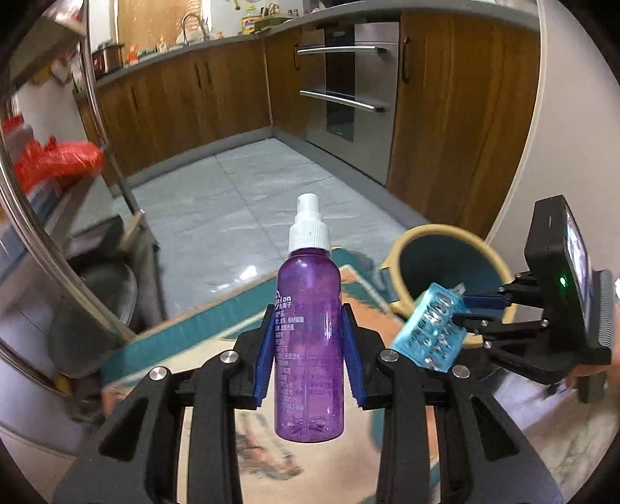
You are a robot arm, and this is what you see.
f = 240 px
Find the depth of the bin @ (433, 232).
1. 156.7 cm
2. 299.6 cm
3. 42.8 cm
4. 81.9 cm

3

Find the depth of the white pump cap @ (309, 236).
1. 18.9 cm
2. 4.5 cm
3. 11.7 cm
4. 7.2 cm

3

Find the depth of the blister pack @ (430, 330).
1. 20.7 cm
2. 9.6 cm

1

